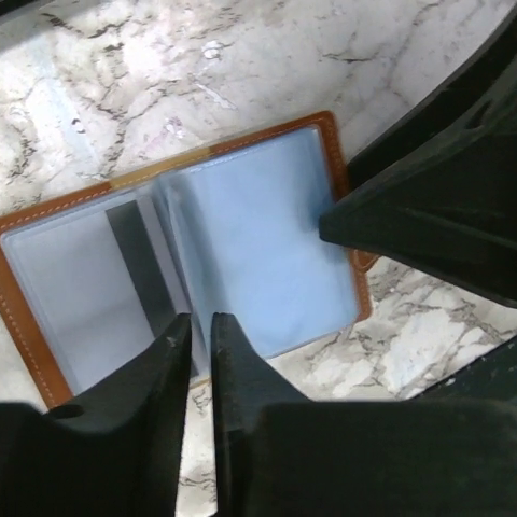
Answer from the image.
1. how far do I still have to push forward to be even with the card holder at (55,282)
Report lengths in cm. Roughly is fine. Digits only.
4
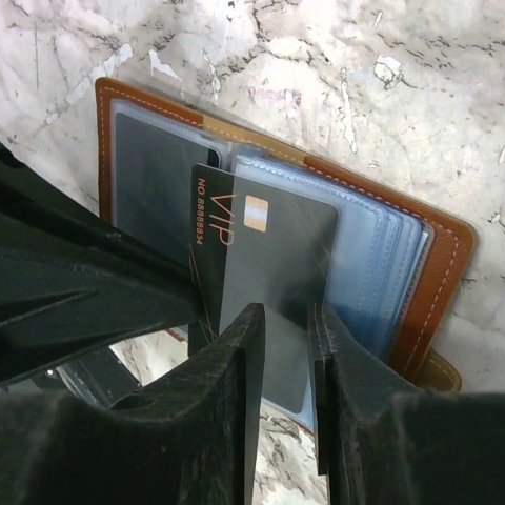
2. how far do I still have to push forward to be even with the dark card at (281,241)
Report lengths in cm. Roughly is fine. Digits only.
2
